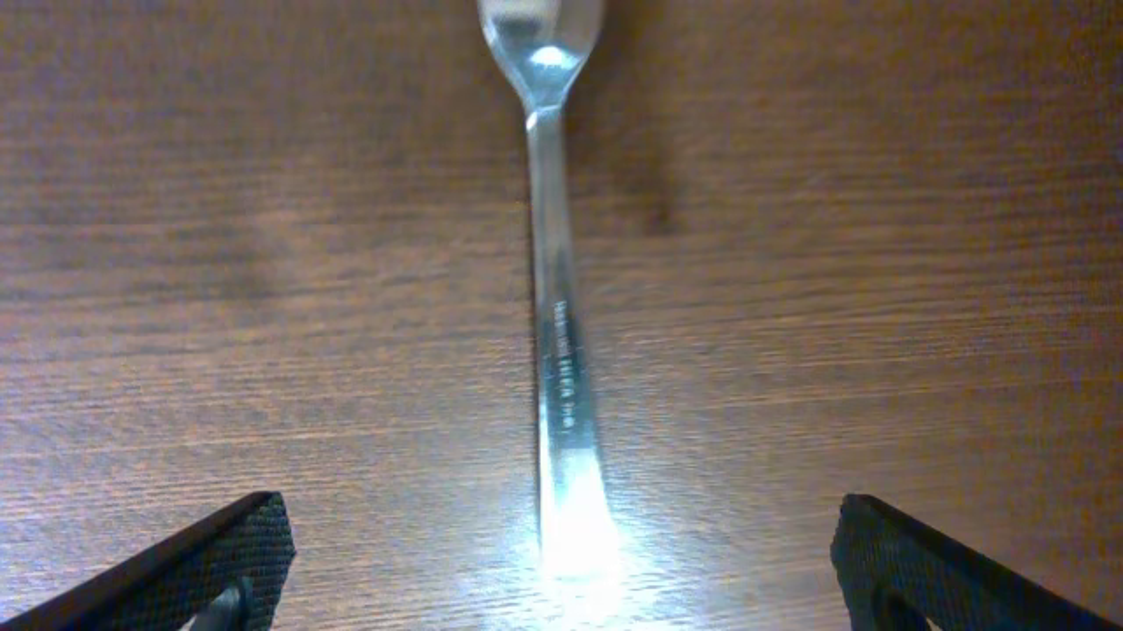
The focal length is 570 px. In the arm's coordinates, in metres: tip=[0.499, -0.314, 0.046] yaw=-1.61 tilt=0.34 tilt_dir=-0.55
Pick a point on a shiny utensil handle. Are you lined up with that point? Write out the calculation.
Shiny utensil handle: at (579, 533)
Where the gripper would land: (522, 424)
Gap right in the picture ≈ 0.015 m
Gap up in the picture ≈ -0.031 m
Picture right, in the arm's axes = (cos(yaw), sin(yaw)) = (cos(-1.61), sin(-1.61)) = (-0.039, -0.999)
Picture up, in the arm's axes = (-sin(yaw), cos(yaw)) = (0.999, -0.039)
Move = gap right × picture right + gap up × picture up = 0.015 × (-0.039, -0.999) + (-0.031) × (0.999, -0.039) = (-0.032, -0.014) m
New position = tip + move = (0.499, -0.314) + (-0.032, -0.014) = (0.467, -0.328) m
Distance to move = √((-0.032)² + (-0.014)²) = 0.035 m
Lined up (within 0.02 m)? 0.035 ≥ 0.02, so no
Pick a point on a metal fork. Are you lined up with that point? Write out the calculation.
Metal fork: at (539, 32)
Where the gripper would land: (522, 424)
Gap right in the picture ≈ 0.002 m
Gap up in the picture ≈ 0.090 m
Picture right, in the arm's axes = (cos(yaw), sin(yaw)) = (cos(-1.61), sin(-1.61)) = (-0.039, -0.999)
Picture up, in the arm's axes = (-sin(yaw), cos(yaw)) = (0.999, -0.039)
Move = gap right × picture right + gap up × picture up = 0.002 × (-0.039, -0.999) + 0.090 × (0.999, -0.039) = (0.090, -0.006) m
New position = tip + move = (0.499, -0.314) + (0.090, -0.006) = (0.589, -0.320) m
Distance to move = √(0.090² + (-0.006)²) = 0.090 m
Lined up (within 0.02 m)? 0.090 ≥ 0.02, so no
